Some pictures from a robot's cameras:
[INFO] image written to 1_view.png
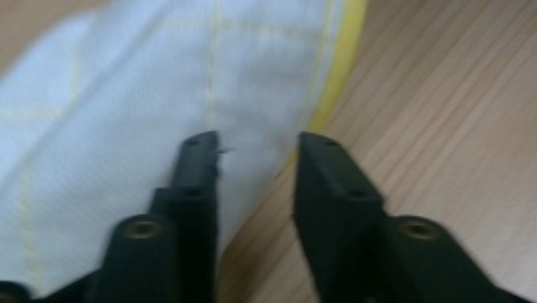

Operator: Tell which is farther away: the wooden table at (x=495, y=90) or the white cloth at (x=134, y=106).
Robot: the wooden table
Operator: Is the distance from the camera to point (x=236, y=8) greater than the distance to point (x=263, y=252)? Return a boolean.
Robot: false
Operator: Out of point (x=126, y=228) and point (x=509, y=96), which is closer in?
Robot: point (x=126, y=228)
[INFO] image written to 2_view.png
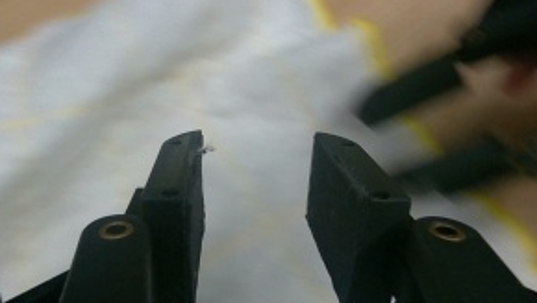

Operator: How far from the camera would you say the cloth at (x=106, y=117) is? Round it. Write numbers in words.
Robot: nineteen centimetres
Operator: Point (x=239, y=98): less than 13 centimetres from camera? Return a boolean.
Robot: false
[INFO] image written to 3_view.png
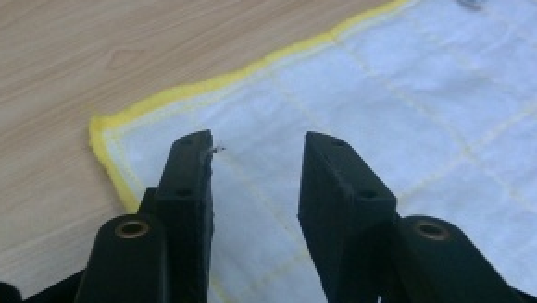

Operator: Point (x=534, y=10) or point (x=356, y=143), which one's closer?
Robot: point (x=356, y=143)
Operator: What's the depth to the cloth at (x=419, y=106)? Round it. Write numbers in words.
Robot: twenty-one centimetres
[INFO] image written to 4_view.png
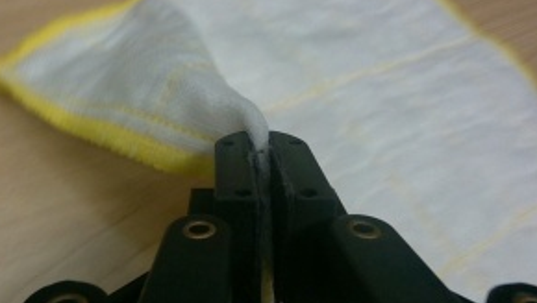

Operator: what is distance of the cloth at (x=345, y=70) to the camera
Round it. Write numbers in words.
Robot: twenty-one centimetres
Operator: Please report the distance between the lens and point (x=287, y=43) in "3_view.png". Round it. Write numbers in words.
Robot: twenty-two centimetres
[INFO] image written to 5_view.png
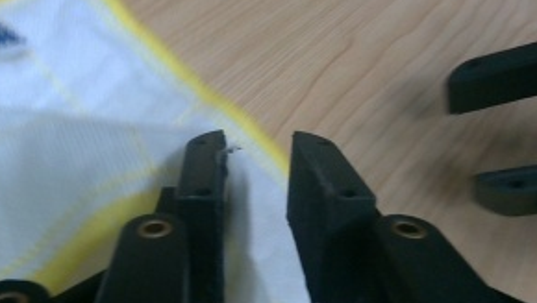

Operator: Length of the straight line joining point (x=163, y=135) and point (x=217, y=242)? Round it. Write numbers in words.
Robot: eight centimetres
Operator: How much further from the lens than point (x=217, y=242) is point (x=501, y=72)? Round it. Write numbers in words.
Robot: eight centimetres
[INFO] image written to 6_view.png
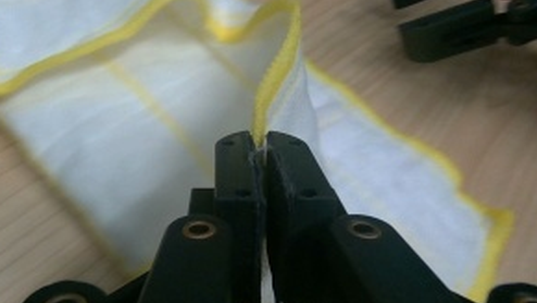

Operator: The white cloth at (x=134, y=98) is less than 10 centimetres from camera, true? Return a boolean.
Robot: false
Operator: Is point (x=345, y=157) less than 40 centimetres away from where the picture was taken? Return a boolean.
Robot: true
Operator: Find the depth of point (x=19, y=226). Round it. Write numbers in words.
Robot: twelve centimetres
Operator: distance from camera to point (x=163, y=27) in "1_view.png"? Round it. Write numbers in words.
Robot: ten centimetres
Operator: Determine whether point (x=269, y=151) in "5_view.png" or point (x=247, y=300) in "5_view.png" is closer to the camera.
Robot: point (x=247, y=300) in "5_view.png"
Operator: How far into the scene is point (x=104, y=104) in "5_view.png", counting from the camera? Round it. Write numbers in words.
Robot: fifteen centimetres
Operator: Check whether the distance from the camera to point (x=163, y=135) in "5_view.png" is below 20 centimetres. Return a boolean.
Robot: true
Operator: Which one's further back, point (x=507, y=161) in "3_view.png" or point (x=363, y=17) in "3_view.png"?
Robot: point (x=363, y=17) in "3_view.png"
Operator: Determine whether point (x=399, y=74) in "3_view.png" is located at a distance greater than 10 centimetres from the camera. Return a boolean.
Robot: true
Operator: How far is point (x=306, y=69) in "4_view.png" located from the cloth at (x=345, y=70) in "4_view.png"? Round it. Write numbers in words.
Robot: two centimetres
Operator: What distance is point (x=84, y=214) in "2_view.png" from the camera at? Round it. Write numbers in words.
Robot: sixteen centimetres
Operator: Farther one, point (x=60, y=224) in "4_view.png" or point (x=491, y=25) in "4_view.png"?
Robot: point (x=491, y=25) in "4_view.png"
